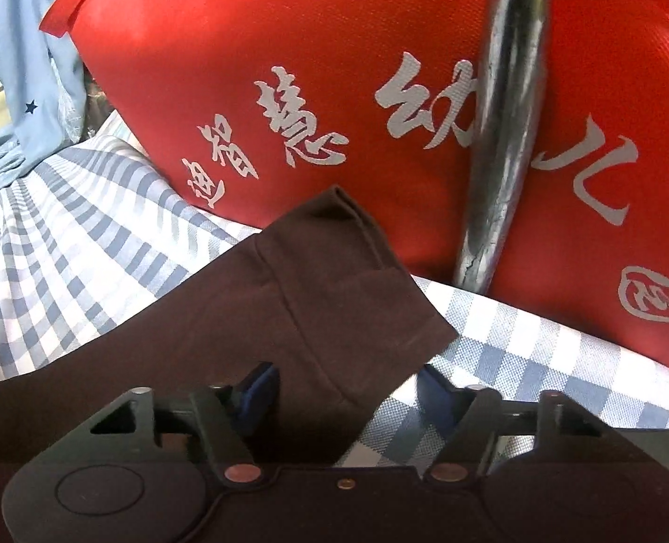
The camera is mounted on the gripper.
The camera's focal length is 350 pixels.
Input: Please tell me the depth of the spot at pixel (233, 30) as seen from the camera. [cm]
Output: 12 cm.
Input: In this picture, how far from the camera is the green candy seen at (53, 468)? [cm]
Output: I can't see the green candy here.
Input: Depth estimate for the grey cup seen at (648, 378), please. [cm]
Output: I don't see the grey cup anywhere in the frame.
Input: Which is farther from the spot the photo was taken from, the spot at pixel (266, 3) or the spot at pixel (596, 318)?
Output: The spot at pixel (596, 318).
